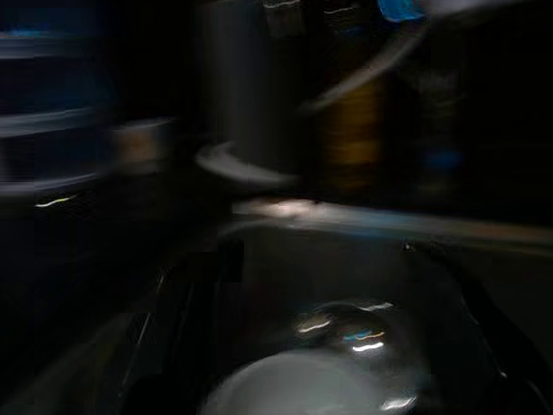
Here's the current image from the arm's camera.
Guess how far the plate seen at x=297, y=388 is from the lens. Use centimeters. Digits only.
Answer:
35.1
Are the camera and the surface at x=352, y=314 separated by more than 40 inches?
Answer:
No.
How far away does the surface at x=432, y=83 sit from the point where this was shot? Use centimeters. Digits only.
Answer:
44.0
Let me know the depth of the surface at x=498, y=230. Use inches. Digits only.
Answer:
16.4
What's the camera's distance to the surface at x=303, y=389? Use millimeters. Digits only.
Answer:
350
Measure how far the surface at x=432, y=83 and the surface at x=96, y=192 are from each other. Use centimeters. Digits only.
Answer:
47.2
